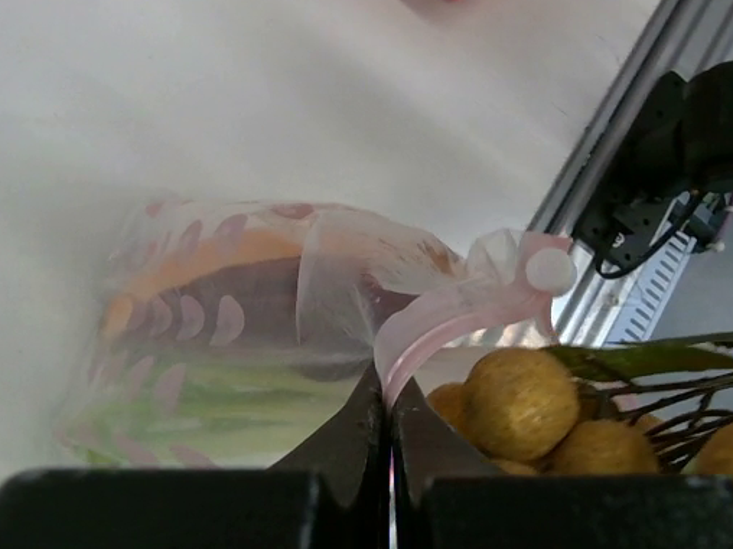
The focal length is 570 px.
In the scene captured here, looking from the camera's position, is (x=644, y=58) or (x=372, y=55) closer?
(x=372, y=55)

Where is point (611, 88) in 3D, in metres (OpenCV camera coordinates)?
(0.234, -0.178, 0.535)

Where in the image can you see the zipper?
[433,323]

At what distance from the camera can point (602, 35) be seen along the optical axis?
540 millimetres

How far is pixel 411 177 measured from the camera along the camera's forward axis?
1.550 ft

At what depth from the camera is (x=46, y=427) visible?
384 millimetres

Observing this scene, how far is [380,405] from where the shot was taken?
112 millimetres

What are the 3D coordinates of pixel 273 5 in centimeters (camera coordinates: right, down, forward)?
(-7.4, -21.5, 46.3)

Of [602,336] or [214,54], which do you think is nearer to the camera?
[214,54]

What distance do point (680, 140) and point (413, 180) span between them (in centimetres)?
21.9

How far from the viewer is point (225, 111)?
0.443 m

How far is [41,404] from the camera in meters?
0.385

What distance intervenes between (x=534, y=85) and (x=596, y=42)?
8.6cm

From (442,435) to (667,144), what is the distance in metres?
0.461

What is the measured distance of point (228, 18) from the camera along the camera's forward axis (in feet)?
1.485

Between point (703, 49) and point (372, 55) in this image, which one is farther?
point (703, 49)

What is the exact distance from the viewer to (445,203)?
0.476 meters

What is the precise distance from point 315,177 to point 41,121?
195mm
